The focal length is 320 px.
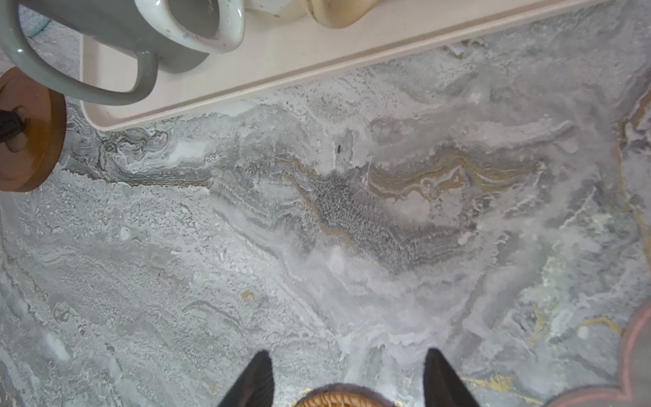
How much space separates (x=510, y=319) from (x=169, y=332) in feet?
0.721

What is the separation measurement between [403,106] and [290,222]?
0.310 ft

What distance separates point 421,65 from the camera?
0.174 m

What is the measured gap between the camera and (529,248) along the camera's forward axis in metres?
0.151

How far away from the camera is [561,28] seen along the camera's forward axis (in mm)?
147

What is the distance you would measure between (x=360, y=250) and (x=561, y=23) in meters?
0.150

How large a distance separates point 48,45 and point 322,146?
11.85 inches

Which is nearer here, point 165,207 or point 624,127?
point 624,127

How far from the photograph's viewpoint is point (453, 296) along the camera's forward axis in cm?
16.5

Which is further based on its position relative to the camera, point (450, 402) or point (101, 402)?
point (101, 402)

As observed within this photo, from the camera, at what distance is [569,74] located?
145 millimetres

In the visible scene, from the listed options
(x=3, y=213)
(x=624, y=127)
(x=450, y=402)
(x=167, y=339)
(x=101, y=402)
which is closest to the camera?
(x=450, y=402)

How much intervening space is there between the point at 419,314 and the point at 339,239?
2.29 inches

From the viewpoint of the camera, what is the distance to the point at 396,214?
0.177 m

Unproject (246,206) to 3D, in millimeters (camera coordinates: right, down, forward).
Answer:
(-52, 1, 217)

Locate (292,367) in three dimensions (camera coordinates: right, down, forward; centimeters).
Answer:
(-1.9, 9.2, 20.1)

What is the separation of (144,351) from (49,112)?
0.683 feet

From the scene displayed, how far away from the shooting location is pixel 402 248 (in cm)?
17.6

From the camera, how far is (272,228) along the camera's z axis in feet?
0.685

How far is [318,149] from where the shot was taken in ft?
0.648

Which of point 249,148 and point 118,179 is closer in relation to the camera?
point 249,148

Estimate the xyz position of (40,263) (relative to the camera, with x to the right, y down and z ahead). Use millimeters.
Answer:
(-248, 48, 300)

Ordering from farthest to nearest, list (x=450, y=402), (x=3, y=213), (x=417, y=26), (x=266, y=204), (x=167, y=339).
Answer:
(x=3, y=213) → (x=167, y=339) → (x=266, y=204) → (x=417, y=26) → (x=450, y=402)
